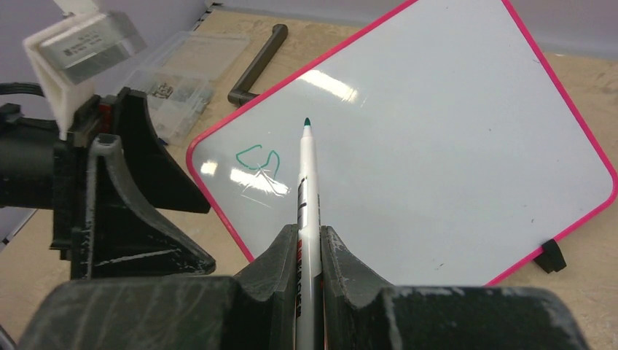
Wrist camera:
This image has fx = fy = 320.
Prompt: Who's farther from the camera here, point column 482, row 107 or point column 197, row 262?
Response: point column 482, row 107

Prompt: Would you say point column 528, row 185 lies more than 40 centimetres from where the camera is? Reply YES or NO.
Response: NO

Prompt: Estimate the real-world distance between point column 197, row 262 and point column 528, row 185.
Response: 31.2 centimetres

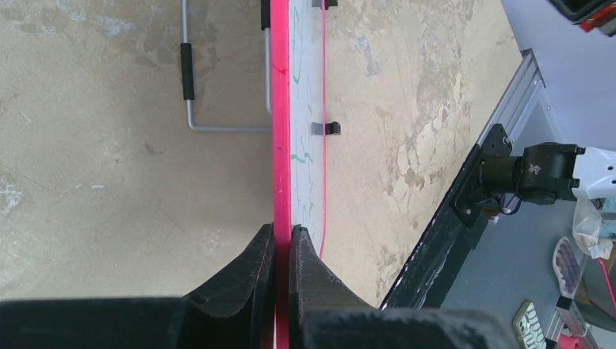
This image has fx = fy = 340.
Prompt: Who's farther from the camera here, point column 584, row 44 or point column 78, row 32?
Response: point column 584, row 44

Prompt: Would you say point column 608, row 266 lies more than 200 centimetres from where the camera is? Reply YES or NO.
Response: NO

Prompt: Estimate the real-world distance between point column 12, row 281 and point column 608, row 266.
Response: 131.7 centimetres

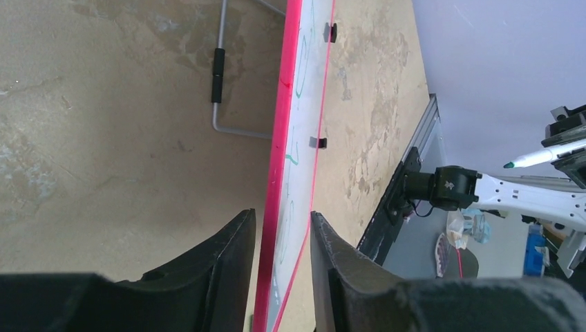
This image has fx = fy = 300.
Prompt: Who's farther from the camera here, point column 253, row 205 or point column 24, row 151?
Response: point column 253, row 205

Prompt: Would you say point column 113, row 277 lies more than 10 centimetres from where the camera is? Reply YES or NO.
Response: YES

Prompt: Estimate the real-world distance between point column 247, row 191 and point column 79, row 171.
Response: 16.6 centimetres

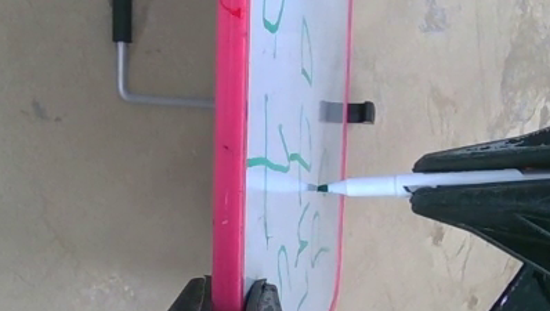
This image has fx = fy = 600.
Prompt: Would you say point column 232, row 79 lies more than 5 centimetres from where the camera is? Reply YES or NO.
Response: YES

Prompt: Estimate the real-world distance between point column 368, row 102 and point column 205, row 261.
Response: 14.9 centimetres

